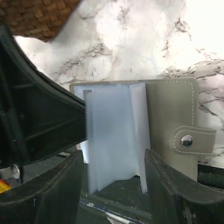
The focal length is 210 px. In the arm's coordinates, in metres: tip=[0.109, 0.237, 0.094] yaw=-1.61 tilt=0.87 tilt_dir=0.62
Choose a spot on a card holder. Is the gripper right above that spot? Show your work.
Card holder: pixel (169, 116)
Where the gripper would land: (155, 135)
Gap right in the image ≈ 0.013 m
Gap up in the image ≈ 0.020 m
Image right, in the arm's axes = (cos(yaw), sin(yaw)) = (cos(-1.61), sin(-1.61)) = (-0.039, -0.999)
Image up, in the arm's axes = (-sin(yaw), cos(yaw)) = (0.999, -0.039)
Move = gap right * image right + gap up * image up = 0.013 * (-0.039, -0.999) + 0.020 * (0.999, -0.039) = (0.019, -0.014) m
New position = tip + move = (0.109, 0.237) + (0.019, -0.014) = (0.128, 0.223) m
Distance to move = sqrt(0.019^2 + (-0.014)^2) = 0.024 m
Lined up (within 0.02 m)? 0.024 >= 0.02, so no
